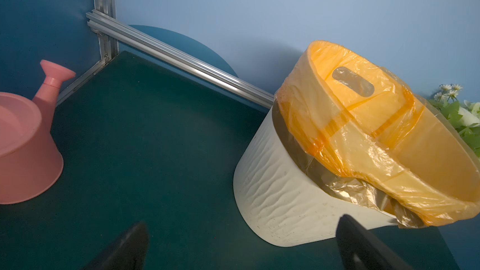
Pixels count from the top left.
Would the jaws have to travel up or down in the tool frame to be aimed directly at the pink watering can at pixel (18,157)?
down
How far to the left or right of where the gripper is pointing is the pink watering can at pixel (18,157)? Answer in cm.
25 cm left
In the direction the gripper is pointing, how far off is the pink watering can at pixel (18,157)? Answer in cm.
12 cm
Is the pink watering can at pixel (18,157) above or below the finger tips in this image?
above
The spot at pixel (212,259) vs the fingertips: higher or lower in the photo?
lower
